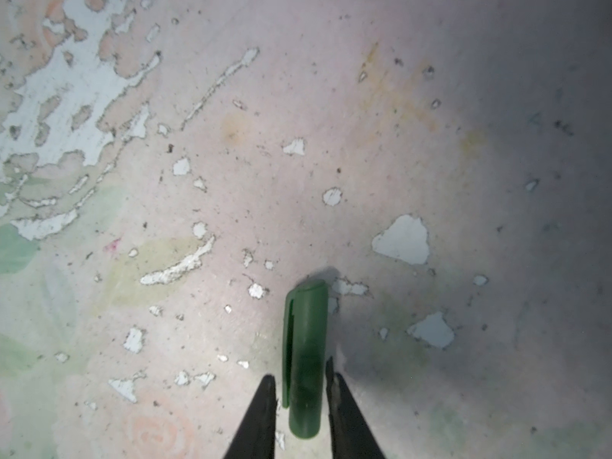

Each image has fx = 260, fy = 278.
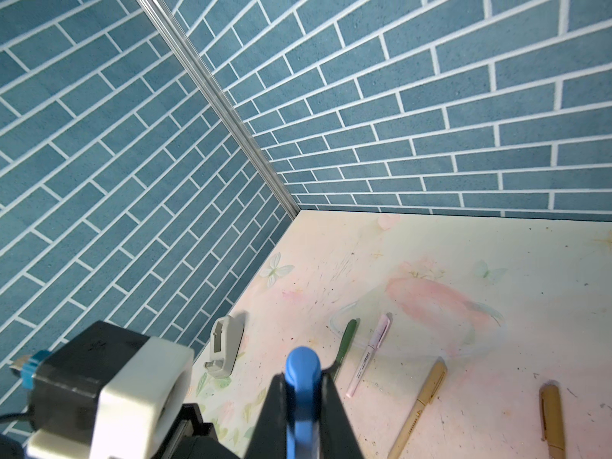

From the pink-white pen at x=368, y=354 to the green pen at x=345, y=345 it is 46 millimeters.
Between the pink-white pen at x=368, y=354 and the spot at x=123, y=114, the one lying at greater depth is the spot at x=123, y=114.
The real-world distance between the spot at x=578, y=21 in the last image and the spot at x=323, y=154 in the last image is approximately 423 millimeters.
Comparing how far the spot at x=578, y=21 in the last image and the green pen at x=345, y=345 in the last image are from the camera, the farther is the green pen at x=345, y=345 in the last image.
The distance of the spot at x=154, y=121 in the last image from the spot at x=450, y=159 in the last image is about 619 millimeters.
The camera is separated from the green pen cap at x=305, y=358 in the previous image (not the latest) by 97 millimeters.
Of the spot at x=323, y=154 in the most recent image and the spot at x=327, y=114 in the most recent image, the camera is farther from the spot at x=323, y=154 in the most recent image.
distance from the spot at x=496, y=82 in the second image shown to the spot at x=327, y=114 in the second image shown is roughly 278 millimeters
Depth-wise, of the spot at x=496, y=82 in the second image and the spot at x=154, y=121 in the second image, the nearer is the spot at x=496, y=82 in the second image.
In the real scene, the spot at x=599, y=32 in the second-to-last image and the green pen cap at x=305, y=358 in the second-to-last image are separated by 144 millimeters, point to point.
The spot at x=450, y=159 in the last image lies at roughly 464 millimeters from the camera.
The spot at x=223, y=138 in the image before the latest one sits 105 millimeters from the camera.
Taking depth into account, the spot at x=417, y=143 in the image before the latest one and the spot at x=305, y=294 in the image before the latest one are 67 millimeters apart.
